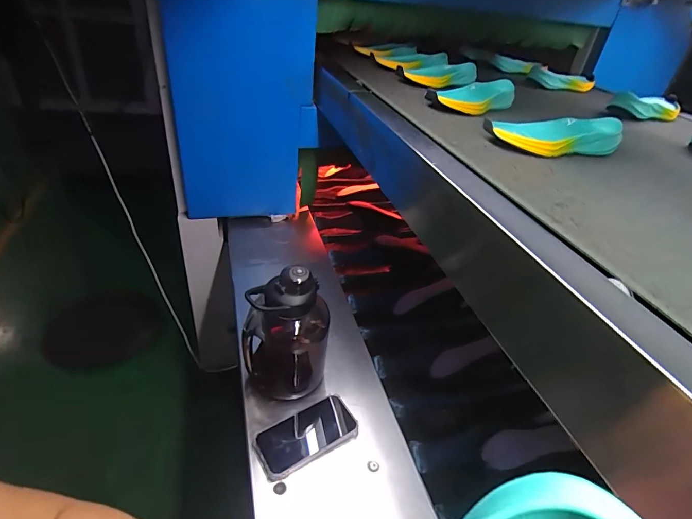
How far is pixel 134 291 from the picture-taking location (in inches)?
78.43

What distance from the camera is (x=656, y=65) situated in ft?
3.752

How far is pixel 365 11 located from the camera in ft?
2.913

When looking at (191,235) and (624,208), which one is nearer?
(624,208)

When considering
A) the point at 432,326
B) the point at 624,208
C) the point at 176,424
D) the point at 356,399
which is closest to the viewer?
the point at 624,208

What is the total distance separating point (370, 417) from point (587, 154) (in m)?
0.523

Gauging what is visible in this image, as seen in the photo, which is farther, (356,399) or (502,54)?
(502,54)

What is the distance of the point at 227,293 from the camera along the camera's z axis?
126.6 centimetres

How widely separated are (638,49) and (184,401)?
2141mm

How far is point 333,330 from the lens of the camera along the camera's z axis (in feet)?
2.644

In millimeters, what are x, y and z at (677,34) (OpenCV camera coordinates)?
(916, -622, 1070)

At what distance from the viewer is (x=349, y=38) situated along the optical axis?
102.4cm

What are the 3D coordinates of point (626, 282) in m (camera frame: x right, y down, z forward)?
(0.218, 0.018, 0.304)

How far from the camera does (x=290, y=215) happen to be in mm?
1155

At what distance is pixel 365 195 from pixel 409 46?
49.4cm

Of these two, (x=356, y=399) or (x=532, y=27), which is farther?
(x=532, y=27)

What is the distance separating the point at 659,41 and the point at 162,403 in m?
2.248

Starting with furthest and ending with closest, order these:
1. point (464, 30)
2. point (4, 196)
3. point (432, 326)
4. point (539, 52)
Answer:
point (4, 196) > point (539, 52) > point (464, 30) > point (432, 326)

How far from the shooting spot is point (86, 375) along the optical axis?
5.828 feet

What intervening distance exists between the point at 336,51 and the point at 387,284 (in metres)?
0.642

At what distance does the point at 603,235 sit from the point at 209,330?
1.257m

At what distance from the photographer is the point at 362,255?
109.3 centimetres

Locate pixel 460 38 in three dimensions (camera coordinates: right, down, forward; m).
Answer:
(0.314, -0.609, 1.072)
